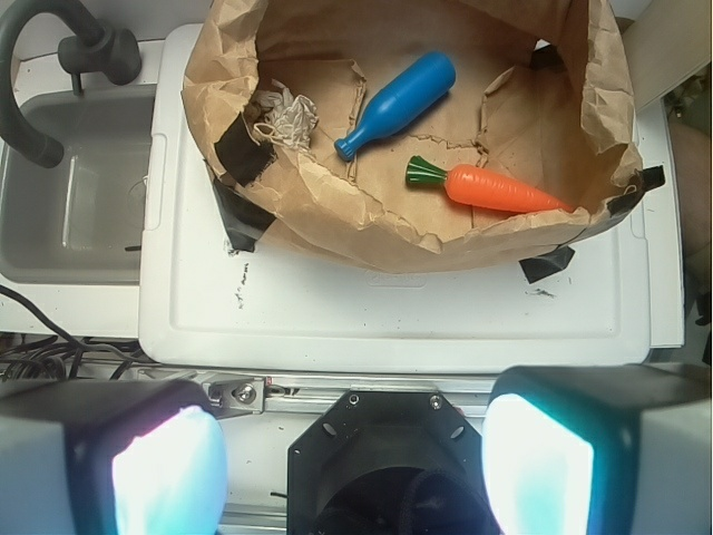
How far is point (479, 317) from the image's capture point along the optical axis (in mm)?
285

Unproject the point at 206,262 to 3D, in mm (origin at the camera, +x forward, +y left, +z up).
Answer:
(294, 106, 9)

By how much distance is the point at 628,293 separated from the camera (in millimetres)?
284

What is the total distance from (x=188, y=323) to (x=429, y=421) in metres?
0.20

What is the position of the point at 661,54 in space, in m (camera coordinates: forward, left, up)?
(0.251, -0.252, 0.171)

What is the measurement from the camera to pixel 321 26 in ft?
0.94

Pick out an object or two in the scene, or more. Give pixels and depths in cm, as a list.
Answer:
- grey sink (78,190): 37.9 cm
- carrot (501,190): 26.9 cm

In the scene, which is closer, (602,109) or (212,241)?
(602,109)

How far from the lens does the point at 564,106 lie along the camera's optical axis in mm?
280

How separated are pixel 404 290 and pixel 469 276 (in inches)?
2.06

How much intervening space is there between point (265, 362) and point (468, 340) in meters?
0.16

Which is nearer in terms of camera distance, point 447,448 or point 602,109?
point 602,109

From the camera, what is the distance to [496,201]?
0.892 ft

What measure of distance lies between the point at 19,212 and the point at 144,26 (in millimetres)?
216

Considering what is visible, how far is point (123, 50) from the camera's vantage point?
30.0 centimetres

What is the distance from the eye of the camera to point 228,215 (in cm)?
24.4

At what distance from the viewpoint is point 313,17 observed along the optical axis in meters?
0.28

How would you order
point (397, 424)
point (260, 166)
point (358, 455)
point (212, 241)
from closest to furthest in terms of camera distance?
point (260, 166) → point (358, 455) → point (397, 424) → point (212, 241)
